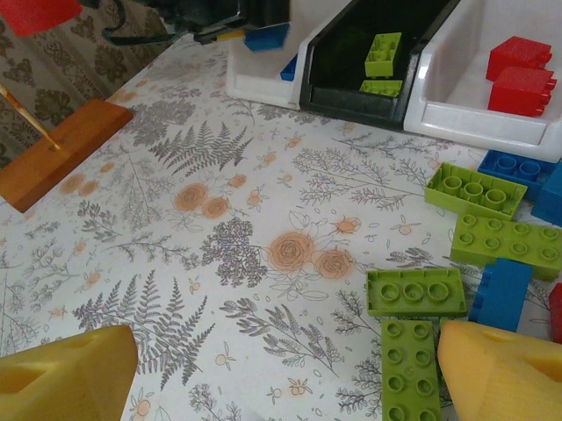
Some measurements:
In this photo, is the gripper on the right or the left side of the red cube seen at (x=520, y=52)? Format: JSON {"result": "left"}
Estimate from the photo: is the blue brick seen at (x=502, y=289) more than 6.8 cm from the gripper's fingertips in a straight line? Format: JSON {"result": true}
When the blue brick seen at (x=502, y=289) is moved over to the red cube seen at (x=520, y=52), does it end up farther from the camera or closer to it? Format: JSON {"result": "farther"}
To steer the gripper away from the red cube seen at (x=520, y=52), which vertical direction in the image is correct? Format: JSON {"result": "down"}
